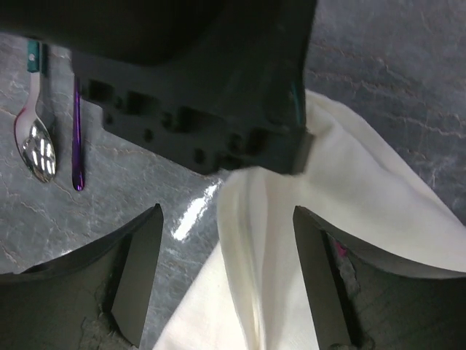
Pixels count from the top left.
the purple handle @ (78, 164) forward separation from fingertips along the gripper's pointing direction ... 9 centimetres
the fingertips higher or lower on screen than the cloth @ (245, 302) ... Higher
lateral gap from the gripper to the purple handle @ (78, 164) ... Left by 13 centimetres
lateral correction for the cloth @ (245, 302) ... Right by 1 centimetre
